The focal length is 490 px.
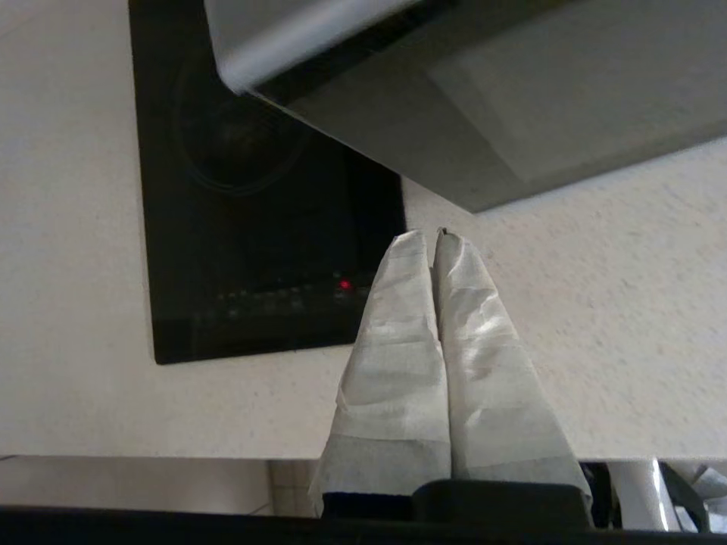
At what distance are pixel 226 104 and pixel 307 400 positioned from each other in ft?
0.94

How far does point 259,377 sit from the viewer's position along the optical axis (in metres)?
0.46

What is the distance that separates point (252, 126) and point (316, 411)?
266mm

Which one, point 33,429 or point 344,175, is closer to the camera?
point 344,175

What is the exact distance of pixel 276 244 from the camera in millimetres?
447

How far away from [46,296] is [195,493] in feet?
2.16

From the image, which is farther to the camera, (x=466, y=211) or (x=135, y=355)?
(x=135, y=355)

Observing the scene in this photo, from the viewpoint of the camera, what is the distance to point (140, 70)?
20.92 inches

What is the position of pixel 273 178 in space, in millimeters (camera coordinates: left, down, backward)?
(82, -85, -445)

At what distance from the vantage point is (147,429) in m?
0.55

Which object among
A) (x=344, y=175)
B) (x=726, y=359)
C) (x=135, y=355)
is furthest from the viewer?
(x=135, y=355)

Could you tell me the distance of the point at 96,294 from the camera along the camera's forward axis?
58.6 centimetres

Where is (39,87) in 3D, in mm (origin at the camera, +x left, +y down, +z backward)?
(412, -236, -633)

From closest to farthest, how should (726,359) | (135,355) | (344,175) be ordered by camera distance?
(726,359) < (344,175) < (135,355)

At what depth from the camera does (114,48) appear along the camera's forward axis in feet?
1.82

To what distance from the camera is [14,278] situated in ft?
2.22

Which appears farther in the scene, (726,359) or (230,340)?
(230,340)

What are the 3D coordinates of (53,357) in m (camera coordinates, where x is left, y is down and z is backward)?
(0.398, 0.109, -0.638)

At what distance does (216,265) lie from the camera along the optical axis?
1.591 feet

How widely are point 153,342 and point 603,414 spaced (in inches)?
17.62

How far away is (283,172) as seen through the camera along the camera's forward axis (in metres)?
0.44

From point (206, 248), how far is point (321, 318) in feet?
0.49

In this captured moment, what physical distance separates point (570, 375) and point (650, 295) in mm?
78
